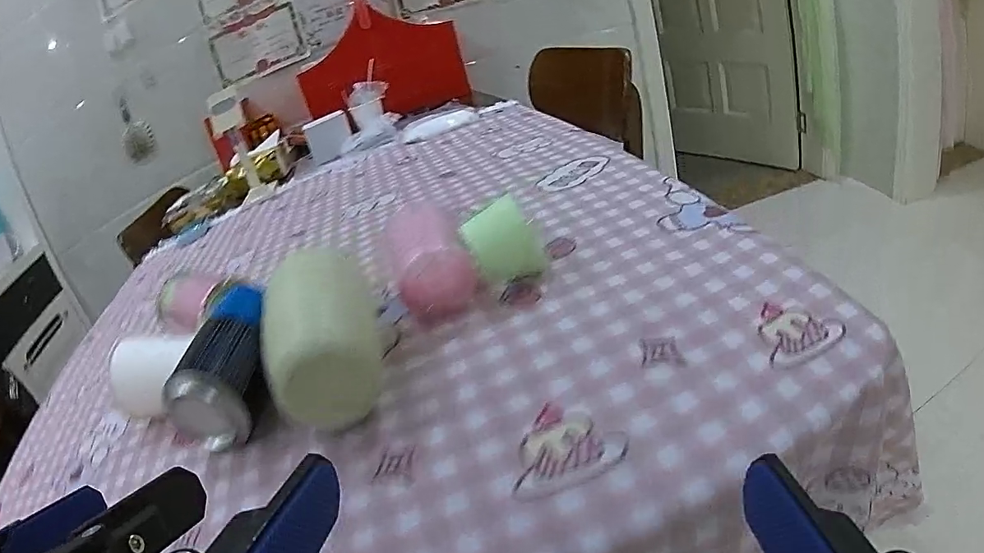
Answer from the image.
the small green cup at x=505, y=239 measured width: 4.8 centimeters
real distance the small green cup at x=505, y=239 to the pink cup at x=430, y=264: 5.3 centimeters
